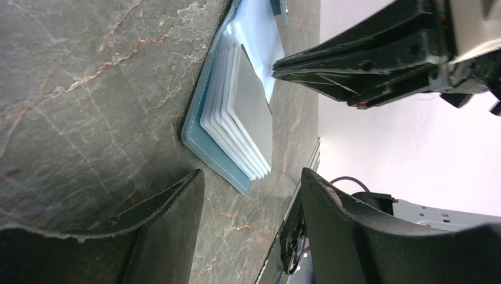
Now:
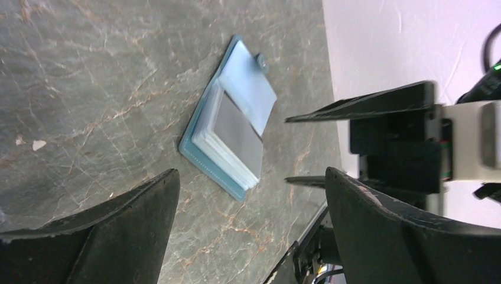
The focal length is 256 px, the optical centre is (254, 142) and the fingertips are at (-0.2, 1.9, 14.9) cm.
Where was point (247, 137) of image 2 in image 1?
[261, 112]
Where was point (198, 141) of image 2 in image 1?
[210, 125]
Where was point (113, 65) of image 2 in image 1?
out of view
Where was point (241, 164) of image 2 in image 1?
[256, 152]
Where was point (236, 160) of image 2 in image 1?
[253, 147]
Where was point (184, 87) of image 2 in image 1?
[187, 34]
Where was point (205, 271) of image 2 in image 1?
out of view
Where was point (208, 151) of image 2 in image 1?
[221, 137]
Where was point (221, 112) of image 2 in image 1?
[239, 79]
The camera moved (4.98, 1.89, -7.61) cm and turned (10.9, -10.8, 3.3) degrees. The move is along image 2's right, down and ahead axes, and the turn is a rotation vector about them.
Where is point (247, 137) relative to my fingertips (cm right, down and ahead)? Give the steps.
Match in image 1: (261, 112)
Lens distortion: small
Corrected for the turn = (261, 112) rotated by (-10.9, 10.8, -3.3) degrees = (310, 159)
Parallax in x = 310 − 247 = 63 px
Pixels from centre = 310 − 254 = 56 px
Depth = (focal length × move right − pixels from centre × move ahead) ÷ parallax = (256 × 4.98 − 56 × (-7.61)) ÷ 63 = (1274.88 − (-426.16)) ÷ 63 = 1701.04 ÷ 63 = 27.0 cm
Right of the camera = (x − centre x) × depth ÷ focal length = (247 − 254) × 27.0 ÷ 256 = -0.7 cm
Down from the camera = (y − centre y) × depth ÷ focal length = (137 − 142) × 27.0 ÷ 256 = -0.5 cm
Offset = (right, down, depth) − fingertips = (-0.7, -0.5, 27.0) − (-0.2, 1.9, 14.9) = (-0.5, -2.4, 12.1) cm
Between the fingers? no
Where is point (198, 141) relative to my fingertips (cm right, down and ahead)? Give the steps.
Match in image 1: (210, 125)
Lens distortion: small
Corrected for the turn = (210, 125) rotated by (-10.9, 10.8, -3.3) degrees = (259, 175)
Parallax in x = 259 − 198 = 61 px
Pixels from centre = 259 − 254 = 5 px
Depth = (focal length × move right − pixels from centre × move ahead) ÷ parallax = (256 × 4.98 − 5 × (-7.61)) ÷ 61 = (1274.88 − (-38.05)) ÷ 61 = 1312.93 ÷ 61 = 21.5 cm
Right of the camera = (x − centre x) × depth ÷ focal length = (198 − 254) × 21.5 ÷ 256 = -4.7 cm
Down from the camera = (y − centre y) × depth ÷ focal length = (141 − 142) × 21.5 ÷ 256 = -0.1 cm
Offset = (right, down, depth) − fingertips = (-4.7, -0.1, 21.5) − (-0.2, 1.9, 14.9) = (-4.5, -2.0, 6.6) cm
Between the fingers? no
